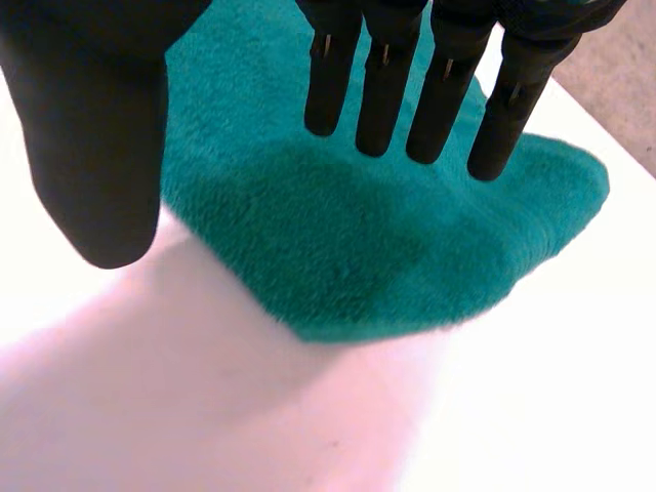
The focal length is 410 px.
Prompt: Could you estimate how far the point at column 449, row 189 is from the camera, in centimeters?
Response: 24.3 cm from the camera.

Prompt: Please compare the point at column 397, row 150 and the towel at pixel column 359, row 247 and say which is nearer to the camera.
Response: The closer one is the towel at pixel column 359, row 247.

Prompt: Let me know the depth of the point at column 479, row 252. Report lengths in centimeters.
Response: I'd estimate 21.6 cm.

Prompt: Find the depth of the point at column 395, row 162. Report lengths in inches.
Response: The camera is 9.2 in from the point at column 395, row 162.

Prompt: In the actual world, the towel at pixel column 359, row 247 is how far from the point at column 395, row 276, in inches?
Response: Looks like 0.9 in.

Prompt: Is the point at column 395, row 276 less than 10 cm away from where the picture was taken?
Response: Nope

